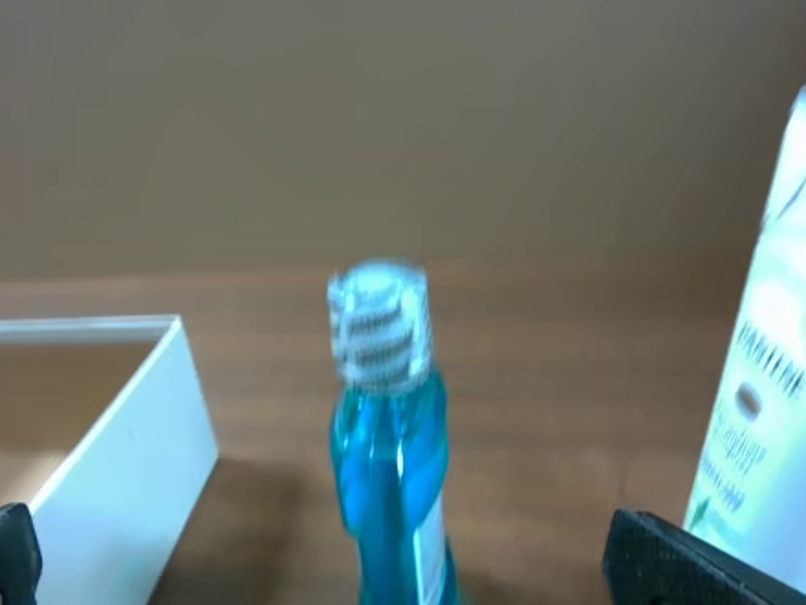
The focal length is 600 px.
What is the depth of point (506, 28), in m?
0.494
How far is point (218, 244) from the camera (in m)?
0.649
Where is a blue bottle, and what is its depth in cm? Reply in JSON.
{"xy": [389, 429], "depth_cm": 18.0}
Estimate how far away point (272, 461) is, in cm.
37.9
